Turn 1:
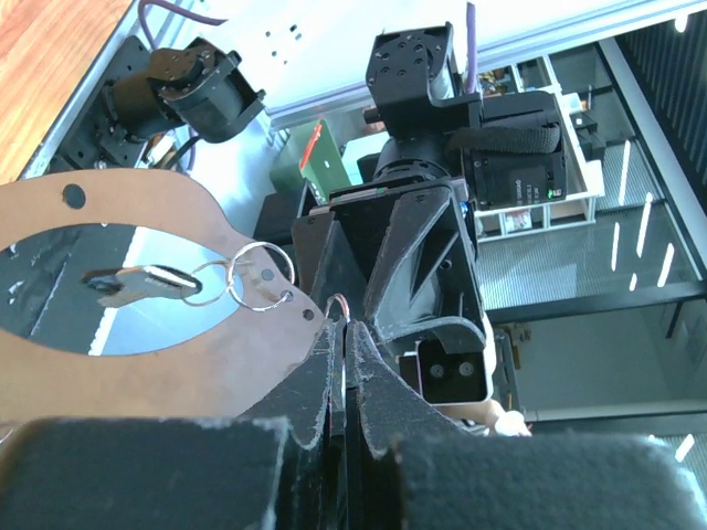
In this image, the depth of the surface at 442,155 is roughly 1.0 ft.
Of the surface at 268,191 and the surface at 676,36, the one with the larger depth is the surface at 676,36.
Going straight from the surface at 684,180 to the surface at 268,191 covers 14.6 ft.
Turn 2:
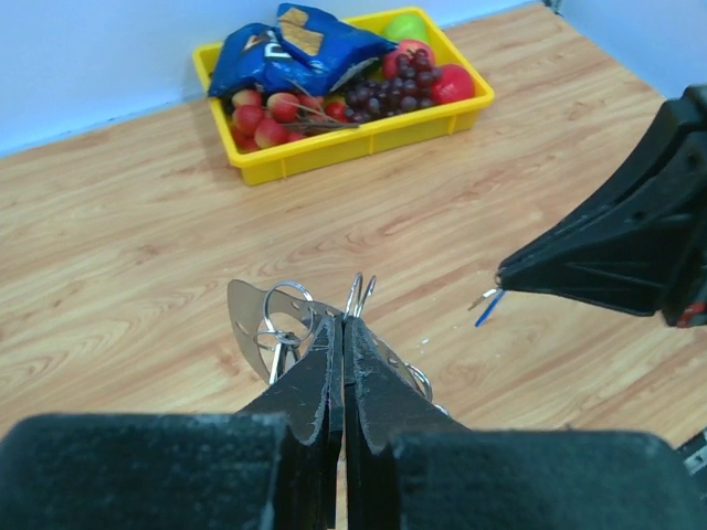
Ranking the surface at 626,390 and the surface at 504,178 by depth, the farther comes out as the surface at 504,178.
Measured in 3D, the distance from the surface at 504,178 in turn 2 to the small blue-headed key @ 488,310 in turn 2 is 0.7 ft.
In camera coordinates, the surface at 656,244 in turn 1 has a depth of 13.8 ft.
